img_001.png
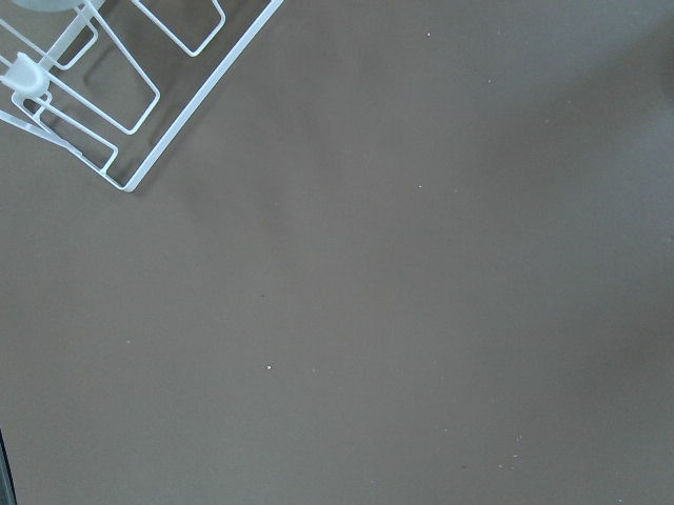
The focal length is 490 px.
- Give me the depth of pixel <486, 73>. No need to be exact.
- It's roughly 17 in from the lens.
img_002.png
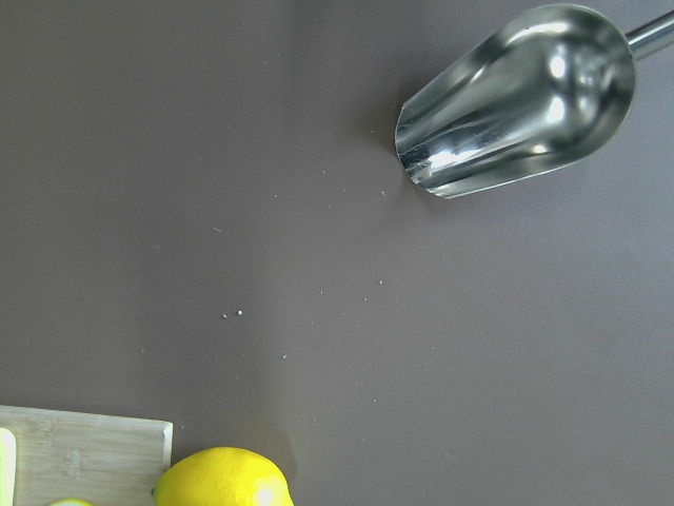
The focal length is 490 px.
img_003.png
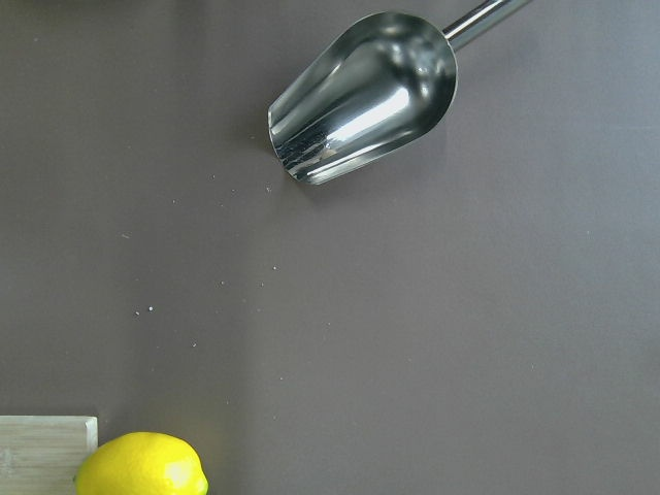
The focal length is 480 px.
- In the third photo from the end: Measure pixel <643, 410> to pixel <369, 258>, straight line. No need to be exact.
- I get 10 in.
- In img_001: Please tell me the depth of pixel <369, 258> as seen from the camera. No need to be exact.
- About 17 in from the camera.
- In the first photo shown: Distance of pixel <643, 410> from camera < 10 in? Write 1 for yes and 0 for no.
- 0
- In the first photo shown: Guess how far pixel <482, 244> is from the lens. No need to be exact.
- Roughly 17 in from the viewpoint.
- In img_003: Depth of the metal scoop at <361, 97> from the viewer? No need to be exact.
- It's about 14 in away.
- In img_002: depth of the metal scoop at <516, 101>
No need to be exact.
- The metal scoop at <516, 101> sits about 12 in away.
